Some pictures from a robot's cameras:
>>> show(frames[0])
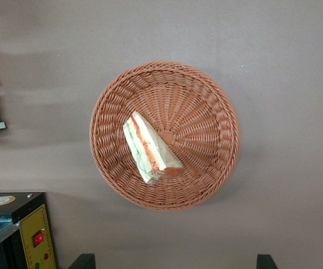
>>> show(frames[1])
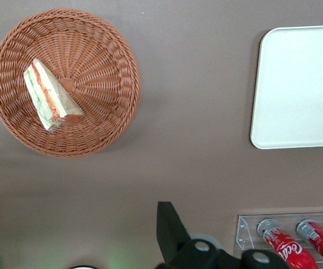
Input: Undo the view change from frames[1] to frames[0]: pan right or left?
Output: right
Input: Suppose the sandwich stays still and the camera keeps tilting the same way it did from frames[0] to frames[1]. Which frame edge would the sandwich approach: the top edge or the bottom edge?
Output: the top edge
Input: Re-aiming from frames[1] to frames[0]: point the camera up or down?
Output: up
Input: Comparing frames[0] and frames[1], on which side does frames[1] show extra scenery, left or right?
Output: right
